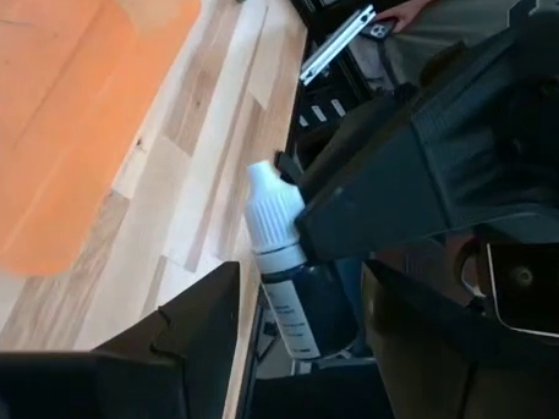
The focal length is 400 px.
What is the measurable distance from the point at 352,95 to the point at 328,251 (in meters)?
0.728

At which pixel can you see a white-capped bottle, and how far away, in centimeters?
(278, 259), 8.7 centimeters

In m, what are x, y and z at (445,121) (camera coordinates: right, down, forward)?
(0.041, -0.022, 0.099)

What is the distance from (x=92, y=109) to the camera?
0.291 meters

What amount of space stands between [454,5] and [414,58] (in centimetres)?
13.1

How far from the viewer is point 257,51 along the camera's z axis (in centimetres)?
51.1

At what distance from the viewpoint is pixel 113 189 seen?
11.70 inches

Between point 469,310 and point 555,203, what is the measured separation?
49 mm

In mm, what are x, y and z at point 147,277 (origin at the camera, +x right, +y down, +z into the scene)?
(-106, 55, 313)

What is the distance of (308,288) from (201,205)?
30.1 cm

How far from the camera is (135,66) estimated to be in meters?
0.331

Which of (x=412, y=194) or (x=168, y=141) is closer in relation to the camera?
(x=412, y=194)

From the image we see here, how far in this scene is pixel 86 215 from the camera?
27.5 cm

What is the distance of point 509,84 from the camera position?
0.102 meters

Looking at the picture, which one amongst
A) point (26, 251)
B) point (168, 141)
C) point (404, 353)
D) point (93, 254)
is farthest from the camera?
point (168, 141)

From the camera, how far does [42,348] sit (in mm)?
237

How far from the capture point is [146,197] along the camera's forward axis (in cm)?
32.4

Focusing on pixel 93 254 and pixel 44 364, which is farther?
pixel 93 254
